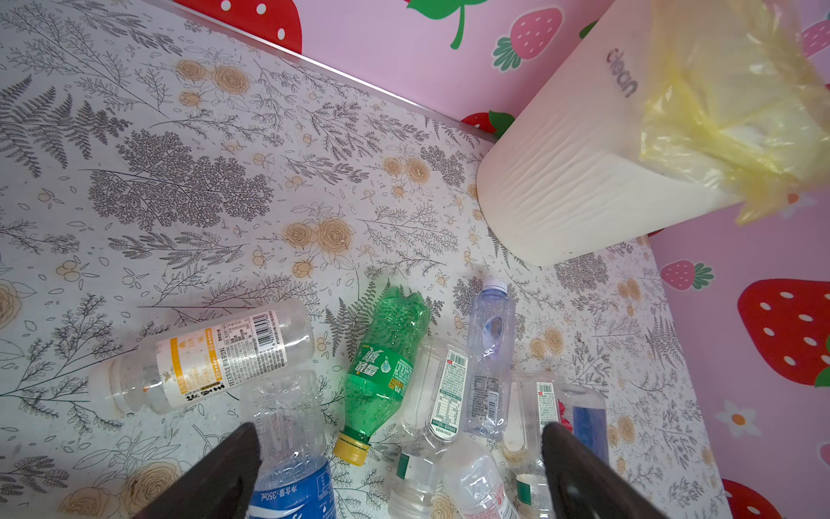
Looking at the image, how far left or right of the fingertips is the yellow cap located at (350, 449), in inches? Approximately 1.7 inches to the left.
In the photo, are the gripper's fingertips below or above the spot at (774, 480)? In the photo, the gripper's fingertips are above the spot at (774, 480).
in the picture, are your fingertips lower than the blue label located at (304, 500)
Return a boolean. False.
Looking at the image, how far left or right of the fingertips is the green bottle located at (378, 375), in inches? Approximately 0.8 inches to the left.
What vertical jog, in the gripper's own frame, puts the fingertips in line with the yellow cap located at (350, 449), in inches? For the arm to point straight at the yellow cap located at (350, 449), its up/down shift in gripper coordinates is 6.2 inches down.
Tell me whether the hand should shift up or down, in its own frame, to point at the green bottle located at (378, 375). In the end effector's frame, the vertical direction toward the green bottle located at (378, 375) is down.
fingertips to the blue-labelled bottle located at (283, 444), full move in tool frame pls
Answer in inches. It's 3.6 inches to the left, 4.8 inches down and 3.3 inches forward in the gripper's frame.
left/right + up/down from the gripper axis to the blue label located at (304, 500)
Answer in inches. Aligning the claw with the blue label located at (304, 500) in the gripper's own frame takes 2.9 inches to the left and 6.0 inches down.
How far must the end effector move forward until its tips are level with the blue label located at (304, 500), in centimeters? 6.3 centimeters from the fingertips.
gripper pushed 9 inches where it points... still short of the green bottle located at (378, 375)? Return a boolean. false
